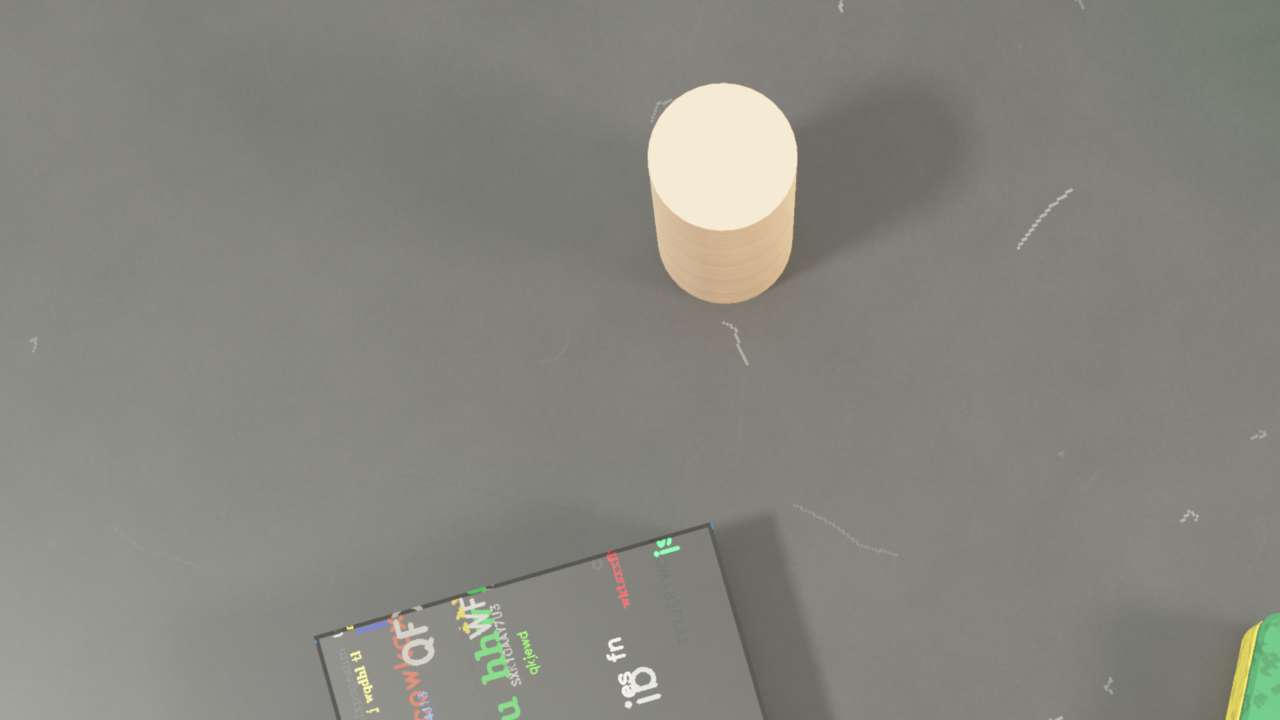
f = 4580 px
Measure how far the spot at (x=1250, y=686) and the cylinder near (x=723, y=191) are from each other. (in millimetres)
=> 126
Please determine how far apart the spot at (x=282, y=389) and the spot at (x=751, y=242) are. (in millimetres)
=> 104
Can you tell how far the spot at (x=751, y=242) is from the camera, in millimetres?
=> 745
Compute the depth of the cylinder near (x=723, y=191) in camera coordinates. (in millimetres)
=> 728
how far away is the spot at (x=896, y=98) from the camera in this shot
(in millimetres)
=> 811
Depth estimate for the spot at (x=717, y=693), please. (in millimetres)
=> 769
